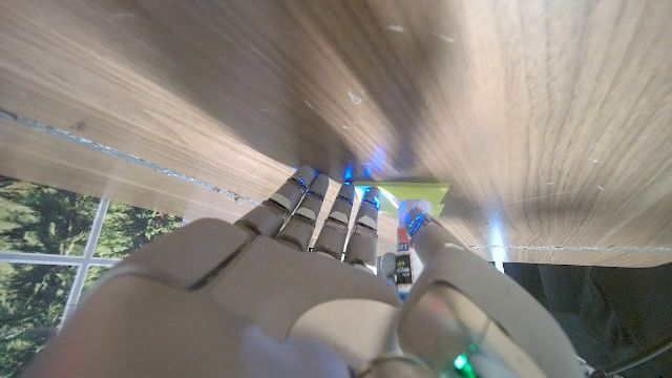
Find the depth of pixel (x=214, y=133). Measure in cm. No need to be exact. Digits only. 9
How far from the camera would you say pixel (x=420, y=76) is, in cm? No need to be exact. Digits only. 6
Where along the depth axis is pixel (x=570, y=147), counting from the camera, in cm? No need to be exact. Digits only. 9
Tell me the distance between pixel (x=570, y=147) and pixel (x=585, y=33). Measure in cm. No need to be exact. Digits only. 5
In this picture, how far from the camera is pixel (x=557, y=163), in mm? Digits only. 99
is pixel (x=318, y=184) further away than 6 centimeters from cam Yes
